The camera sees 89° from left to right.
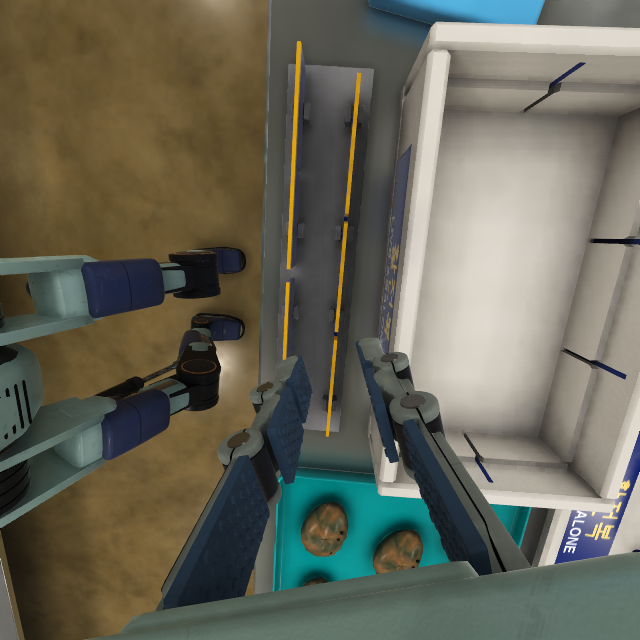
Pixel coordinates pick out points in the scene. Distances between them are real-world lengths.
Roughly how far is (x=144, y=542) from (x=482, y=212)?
6.237ft

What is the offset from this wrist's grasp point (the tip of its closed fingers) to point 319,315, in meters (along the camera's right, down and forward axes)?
(-0.007, -0.037, 0.170)

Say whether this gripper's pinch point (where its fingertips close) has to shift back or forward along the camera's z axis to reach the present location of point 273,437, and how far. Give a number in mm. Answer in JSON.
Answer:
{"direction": "back", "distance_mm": 51}

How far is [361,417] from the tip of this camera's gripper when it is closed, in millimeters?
220

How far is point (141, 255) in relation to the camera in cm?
115.9

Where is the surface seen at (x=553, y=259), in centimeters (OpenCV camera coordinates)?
(21.7, -5.6, 30.1)

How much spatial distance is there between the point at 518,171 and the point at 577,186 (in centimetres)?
5.4

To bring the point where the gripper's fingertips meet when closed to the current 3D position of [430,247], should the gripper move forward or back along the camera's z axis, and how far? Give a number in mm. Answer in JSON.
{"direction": "forward", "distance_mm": 136}

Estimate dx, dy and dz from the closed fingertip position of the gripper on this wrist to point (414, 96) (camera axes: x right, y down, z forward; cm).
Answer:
(6.0, -19.2, 6.3)

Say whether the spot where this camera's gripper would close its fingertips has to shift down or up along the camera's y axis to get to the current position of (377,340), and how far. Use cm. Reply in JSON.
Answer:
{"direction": "up", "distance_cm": 2.2}

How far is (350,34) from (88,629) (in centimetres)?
258.5

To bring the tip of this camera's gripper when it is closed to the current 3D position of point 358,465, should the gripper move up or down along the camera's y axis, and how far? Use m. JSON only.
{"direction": "down", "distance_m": 0.140}

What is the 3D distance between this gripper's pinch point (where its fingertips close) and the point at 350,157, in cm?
18.9

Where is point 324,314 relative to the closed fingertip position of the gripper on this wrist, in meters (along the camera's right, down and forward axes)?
(-0.002, -0.038, 0.170)

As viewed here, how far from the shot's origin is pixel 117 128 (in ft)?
3.472

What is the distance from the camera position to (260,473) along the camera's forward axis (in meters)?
0.110

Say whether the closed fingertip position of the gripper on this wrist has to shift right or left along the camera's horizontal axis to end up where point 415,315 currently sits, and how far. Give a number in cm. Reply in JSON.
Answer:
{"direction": "right", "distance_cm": 6.4}

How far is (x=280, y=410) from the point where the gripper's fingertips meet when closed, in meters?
0.045

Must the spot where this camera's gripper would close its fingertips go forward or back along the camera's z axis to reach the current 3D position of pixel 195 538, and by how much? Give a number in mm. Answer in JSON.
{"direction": "back", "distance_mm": 90}

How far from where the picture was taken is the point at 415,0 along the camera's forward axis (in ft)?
0.830
